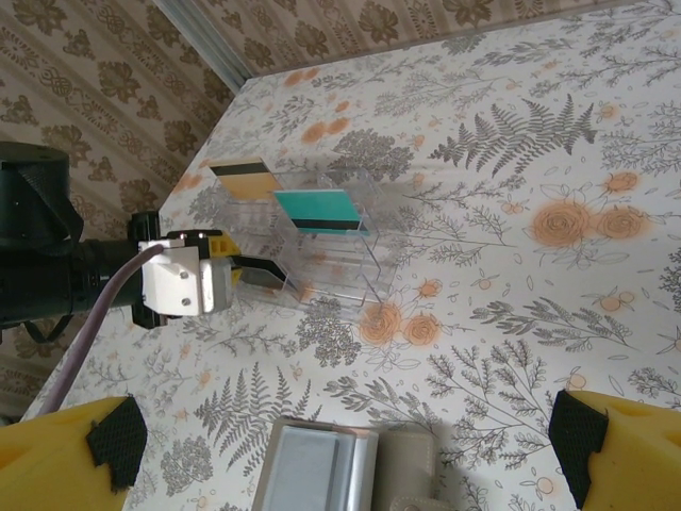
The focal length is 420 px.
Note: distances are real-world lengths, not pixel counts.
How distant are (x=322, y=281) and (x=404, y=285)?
0.095 metres

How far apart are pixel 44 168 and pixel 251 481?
0.294 metres

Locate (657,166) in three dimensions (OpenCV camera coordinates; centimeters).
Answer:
(24.5, -6.9, 32.1)

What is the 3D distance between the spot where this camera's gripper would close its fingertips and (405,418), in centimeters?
24.9

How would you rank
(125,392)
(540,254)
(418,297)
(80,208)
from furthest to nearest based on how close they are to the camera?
1. (80,208)
2. (125,392)
3. (418,297)
4. (540,254)

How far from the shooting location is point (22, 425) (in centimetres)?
7.5

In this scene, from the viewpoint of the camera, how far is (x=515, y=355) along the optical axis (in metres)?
0.304

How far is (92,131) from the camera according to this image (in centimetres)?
68.0

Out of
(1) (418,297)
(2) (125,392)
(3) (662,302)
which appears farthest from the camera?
(2) (125,392)

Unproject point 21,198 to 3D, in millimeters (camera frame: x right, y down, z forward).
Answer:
(-204, -36, 261)

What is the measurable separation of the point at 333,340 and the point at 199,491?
187 mm

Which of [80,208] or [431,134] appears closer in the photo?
[431,134]

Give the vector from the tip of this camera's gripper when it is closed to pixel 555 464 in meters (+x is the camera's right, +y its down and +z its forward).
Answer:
(0.132, 0.096, 0.165)

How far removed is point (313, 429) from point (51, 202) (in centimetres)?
25.9

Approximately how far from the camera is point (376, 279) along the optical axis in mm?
403

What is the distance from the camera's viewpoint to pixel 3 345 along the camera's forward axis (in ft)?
2.051

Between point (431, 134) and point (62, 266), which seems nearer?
point (62, 266)

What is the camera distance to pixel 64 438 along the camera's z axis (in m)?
0.070

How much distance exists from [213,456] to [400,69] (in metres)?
0.517

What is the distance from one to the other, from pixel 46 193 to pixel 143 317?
13.3 cm

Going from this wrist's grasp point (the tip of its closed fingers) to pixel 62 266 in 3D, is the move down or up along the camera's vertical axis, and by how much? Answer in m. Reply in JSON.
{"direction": "up", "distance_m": 0.027}

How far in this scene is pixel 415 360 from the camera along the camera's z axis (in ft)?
1.121

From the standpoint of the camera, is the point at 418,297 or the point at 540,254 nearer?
the point at 540,254

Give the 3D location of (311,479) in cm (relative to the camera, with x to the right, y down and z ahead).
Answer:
(-2.5, 17.5, 32.2)

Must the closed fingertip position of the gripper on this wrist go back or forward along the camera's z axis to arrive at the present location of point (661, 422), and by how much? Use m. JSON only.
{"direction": "back", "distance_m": 0.020}

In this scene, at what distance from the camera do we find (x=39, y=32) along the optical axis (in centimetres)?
60.9

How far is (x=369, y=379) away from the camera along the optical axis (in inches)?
13.89
